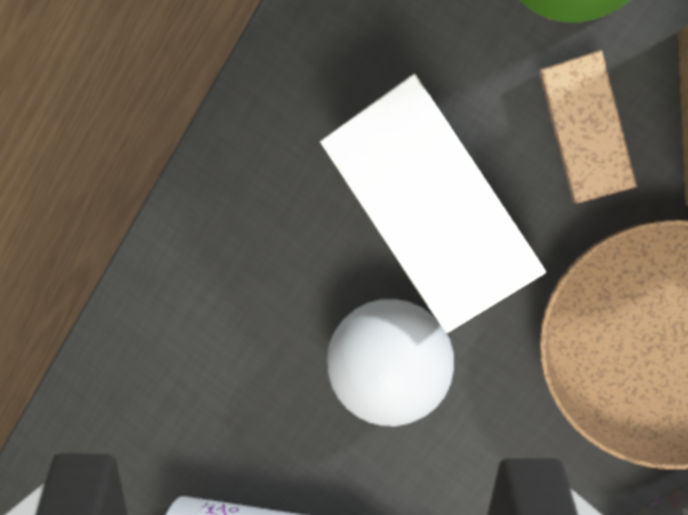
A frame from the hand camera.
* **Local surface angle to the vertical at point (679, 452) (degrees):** 7
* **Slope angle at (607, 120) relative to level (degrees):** 0
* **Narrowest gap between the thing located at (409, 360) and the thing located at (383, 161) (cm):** 0.5
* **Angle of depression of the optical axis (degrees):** 79
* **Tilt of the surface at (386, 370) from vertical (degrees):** 82
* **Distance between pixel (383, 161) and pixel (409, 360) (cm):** 8.3
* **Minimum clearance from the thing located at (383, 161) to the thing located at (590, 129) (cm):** 2.7
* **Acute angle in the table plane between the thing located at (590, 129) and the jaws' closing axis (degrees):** 73
